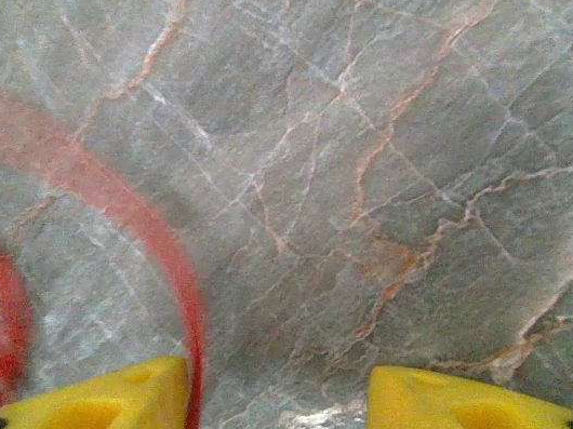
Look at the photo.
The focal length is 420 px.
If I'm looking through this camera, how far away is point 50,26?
Point 50,26 has a depth from the camera of 100 mm.
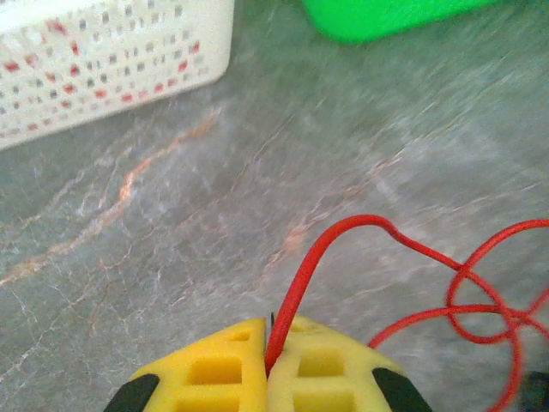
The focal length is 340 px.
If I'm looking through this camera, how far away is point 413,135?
Point 413,135 has a depth from the camera of 211 mm.
